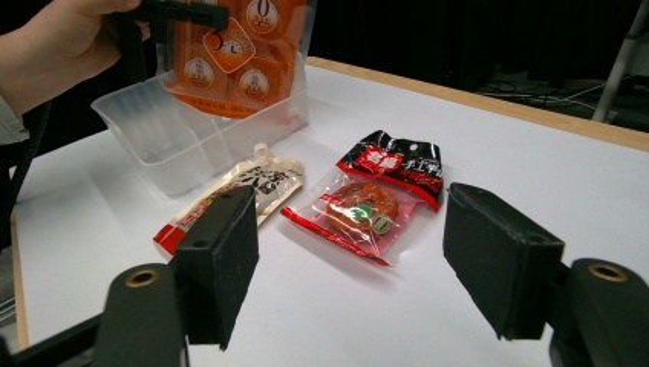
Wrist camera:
> Estimate the true distance between the point at (349, 225) and the point at (331, 182). Answer in inches. Roughly is fine.
3in.
> Of the point at (522, 92) and the point at (331, 182), which one is farther from the camera?
The point at (522, 92).
> Which one is more in the foreground, the point at (110, 190) or the point at (429, 300)?
The point at (429, 300).
